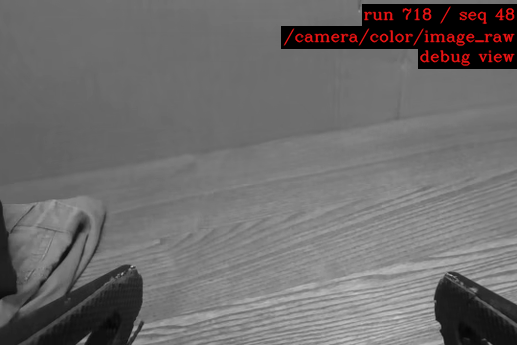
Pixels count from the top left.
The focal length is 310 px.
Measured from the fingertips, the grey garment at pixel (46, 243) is 0.359 m away.
